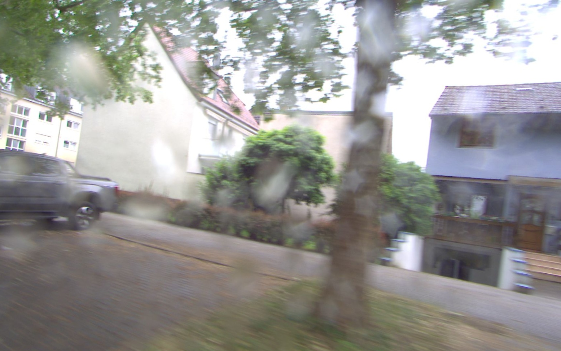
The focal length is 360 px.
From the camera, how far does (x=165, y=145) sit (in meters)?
22.6

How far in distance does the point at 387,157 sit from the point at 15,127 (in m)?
50.5

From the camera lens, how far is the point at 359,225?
12.8 ft

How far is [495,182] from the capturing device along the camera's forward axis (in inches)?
586

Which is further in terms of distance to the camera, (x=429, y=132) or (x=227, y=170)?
(x=227, y=170)

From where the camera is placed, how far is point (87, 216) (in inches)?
360

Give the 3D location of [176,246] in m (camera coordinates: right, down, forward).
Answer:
(-2.58, 1.68, 8.60)

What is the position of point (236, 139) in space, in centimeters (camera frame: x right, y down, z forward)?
(-335, -262, 2721)

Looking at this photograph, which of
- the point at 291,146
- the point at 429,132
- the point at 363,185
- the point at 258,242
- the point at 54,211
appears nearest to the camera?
the point at 363,185

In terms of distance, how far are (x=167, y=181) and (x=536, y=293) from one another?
62.2ft

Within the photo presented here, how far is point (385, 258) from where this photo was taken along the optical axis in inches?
414

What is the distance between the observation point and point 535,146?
47.2ft

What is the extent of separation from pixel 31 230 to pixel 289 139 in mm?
8948

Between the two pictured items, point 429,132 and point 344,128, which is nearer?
point 429,132

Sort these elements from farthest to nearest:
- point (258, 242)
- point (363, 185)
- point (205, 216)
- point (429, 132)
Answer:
1. point (429, 132)
2. point (205, 216)
3. point (258, 242)
4. point (363, 185)

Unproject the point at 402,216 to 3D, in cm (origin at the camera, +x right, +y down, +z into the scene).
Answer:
(464, 152, 1381)

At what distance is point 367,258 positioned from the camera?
389 centimetres

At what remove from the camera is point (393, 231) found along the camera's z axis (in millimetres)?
14118

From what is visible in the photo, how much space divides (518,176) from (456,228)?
2.95 meters

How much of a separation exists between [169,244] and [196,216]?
4.26 m

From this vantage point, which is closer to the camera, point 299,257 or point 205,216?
point 299,257

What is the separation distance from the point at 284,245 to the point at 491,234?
8311 mm

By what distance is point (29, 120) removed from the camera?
141 ft
